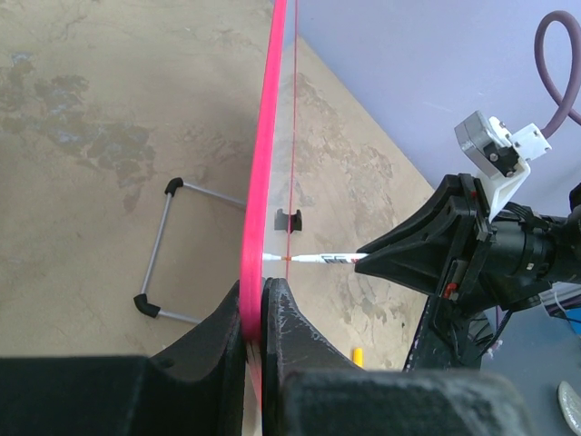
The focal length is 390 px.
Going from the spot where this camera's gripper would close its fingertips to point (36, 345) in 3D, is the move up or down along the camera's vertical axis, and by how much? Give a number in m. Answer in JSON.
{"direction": "down", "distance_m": 0.070}

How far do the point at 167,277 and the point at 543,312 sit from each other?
0.820 metres

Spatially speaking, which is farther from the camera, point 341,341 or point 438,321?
point 438,321

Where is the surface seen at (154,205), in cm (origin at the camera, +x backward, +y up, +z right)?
(-40.6, 1.3, -14.2)

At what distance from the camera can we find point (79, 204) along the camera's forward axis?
1.176 feet

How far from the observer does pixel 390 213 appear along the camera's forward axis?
681mm

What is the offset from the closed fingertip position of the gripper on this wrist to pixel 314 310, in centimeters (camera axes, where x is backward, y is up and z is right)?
(-32.3, -8.5, 3.9)

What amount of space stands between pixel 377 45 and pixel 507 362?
63.8cm

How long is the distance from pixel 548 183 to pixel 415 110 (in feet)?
0.981

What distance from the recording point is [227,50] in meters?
0.624

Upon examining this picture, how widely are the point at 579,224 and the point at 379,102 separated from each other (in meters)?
0.618

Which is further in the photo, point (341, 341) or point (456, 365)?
point (456, 365)

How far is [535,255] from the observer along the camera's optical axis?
0.327 meters

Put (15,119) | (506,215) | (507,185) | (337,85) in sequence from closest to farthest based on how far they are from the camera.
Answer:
1. (507,185)
2. (506,215)
3. (15,119)
4. (337,85)

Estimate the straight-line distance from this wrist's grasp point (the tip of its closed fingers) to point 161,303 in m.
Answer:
0.245

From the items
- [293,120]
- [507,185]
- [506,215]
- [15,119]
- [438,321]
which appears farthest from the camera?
[293,120]

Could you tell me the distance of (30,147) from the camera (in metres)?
0.356

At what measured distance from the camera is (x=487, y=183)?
319 millimetres

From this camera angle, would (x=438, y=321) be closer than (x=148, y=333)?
No

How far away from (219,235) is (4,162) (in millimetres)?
211

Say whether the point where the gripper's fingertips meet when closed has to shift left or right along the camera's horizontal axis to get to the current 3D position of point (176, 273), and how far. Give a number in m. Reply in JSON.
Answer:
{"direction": "left", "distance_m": 0.103}

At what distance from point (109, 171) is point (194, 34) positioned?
0.308m

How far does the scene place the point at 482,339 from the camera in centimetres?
63.0

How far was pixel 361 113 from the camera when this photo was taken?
803 millimetres

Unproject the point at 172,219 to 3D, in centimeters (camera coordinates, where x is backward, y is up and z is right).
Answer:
(-41.1, -0.1, -12.6)

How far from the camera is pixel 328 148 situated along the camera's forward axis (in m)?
0.665

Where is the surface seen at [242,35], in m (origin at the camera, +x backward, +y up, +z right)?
(-0.673, 0.314, -0.083)
